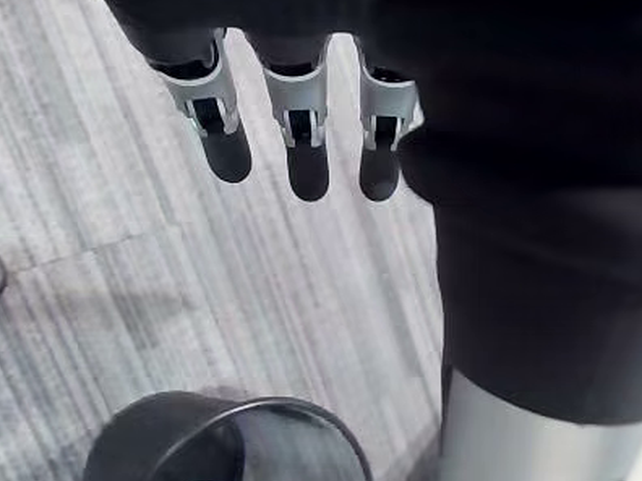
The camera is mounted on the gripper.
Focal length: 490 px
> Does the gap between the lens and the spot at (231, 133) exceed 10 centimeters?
Yes.
